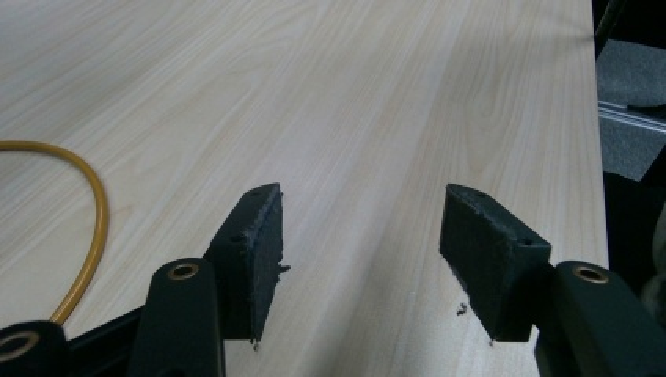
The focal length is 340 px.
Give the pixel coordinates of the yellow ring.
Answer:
(95, 212)

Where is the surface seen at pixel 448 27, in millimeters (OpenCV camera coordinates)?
(99, -139, 292)

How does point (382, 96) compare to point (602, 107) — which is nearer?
point (382, 96)

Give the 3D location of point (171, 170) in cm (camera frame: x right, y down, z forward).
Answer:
(-9.5, -1.1, 19.9)

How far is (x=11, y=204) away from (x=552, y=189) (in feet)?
0.99

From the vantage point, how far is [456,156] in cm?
20.7

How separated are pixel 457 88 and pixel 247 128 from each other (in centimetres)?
15.1

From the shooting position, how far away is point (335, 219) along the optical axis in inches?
7.13

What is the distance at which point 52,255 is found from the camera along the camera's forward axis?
167 mm

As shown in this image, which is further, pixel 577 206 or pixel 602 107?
pixel 602 107

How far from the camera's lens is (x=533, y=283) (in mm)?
72

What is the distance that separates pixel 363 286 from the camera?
0.526 ft

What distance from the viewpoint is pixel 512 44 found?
27.9 cm

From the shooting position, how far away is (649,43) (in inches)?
52.29

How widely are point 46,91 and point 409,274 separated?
10.77 inches

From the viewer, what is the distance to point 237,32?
11.23 inches

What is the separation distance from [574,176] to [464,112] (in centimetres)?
7.6

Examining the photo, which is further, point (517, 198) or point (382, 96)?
point (382, 96)
